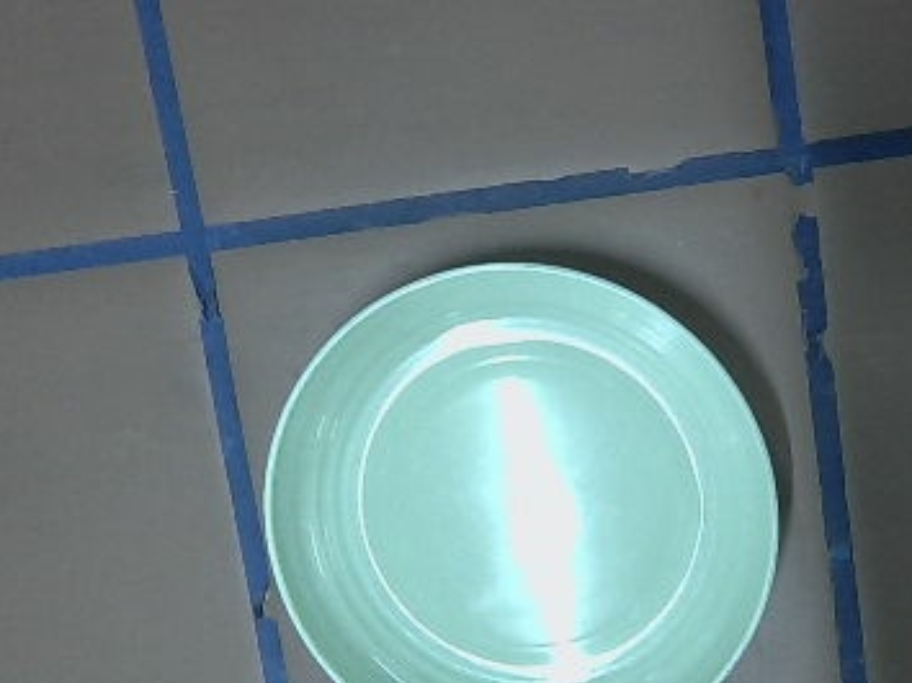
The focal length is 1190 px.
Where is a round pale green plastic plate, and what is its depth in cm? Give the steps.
Location: (521, 488)
Endpoints: (266, 514), (776, 514)
Size in the image = 776 − 266 = 510 px
Physical size ≈ 20.4 cm
Depth = focal length × physical size / size in the image = 1190 × 20.4 / 510 = 47.6 cm
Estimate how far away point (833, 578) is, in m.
0.476
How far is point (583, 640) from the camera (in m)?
0.486
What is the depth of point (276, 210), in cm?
47.3
